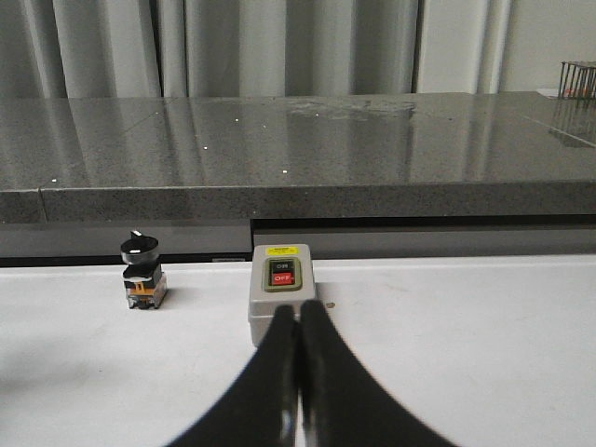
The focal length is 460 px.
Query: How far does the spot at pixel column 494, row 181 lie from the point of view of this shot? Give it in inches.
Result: Maybe 19.7 in.
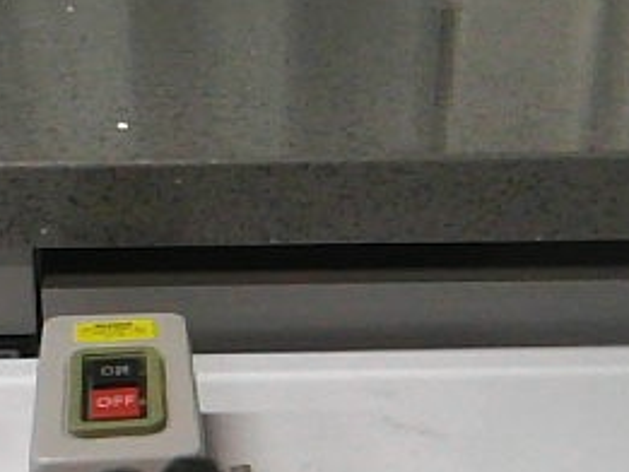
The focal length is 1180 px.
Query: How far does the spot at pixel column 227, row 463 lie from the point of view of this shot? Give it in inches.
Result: Maybe 18.2 in.
